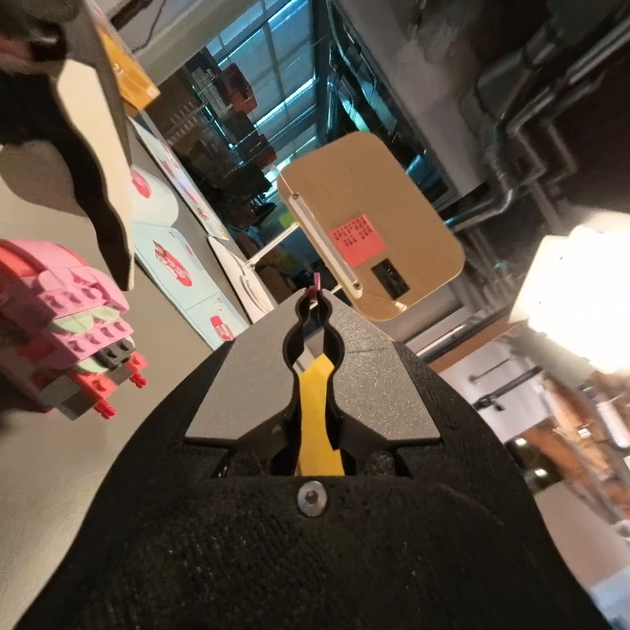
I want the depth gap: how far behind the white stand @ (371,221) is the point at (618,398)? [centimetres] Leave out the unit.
282
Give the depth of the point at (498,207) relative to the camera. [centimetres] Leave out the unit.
260
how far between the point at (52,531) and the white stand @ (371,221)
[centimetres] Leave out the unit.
51
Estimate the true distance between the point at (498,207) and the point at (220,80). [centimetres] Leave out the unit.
352
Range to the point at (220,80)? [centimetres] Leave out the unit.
322
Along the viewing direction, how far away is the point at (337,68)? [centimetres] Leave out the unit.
385
